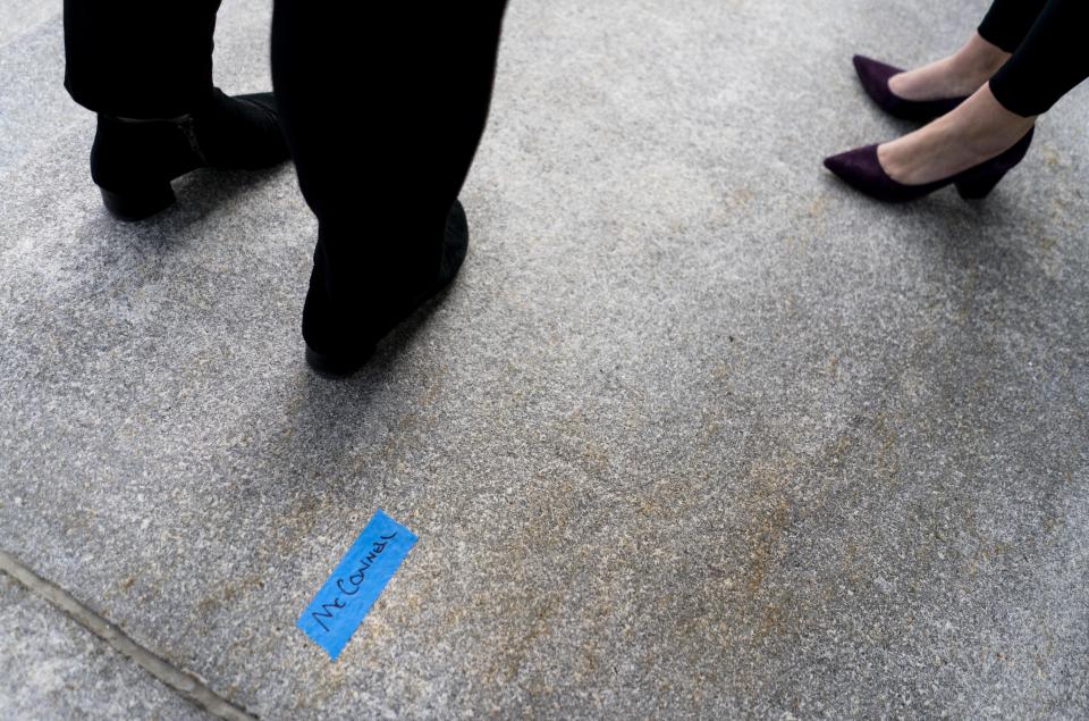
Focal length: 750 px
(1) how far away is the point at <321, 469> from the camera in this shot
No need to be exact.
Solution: I'd say 75 centimeters.
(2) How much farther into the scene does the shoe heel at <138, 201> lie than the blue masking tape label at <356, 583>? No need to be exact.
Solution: About 14 centimeters further away.
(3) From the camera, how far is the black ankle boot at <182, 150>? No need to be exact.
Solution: The depth is 84 centimeters.
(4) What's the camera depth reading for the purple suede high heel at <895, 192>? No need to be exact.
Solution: 101 centimeters, roughly.
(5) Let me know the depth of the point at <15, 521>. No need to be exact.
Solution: 70 centimeters from the camera.
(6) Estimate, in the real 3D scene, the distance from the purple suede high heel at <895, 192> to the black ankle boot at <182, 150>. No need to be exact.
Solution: It comes to 89 centimeters.
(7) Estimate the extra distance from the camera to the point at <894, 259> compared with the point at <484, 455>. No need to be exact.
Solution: About 20 centimeters.
